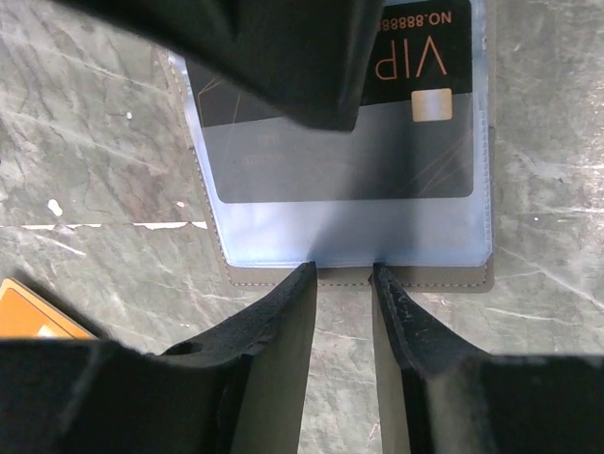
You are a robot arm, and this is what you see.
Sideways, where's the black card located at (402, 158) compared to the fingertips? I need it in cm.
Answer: 1.9 cm to the right
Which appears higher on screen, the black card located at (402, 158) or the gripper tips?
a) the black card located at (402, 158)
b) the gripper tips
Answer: a
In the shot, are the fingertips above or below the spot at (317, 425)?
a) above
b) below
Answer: a
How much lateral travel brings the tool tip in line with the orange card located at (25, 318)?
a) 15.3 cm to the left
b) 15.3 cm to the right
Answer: a
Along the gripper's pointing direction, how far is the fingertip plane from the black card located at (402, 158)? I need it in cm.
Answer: 1.4 cm
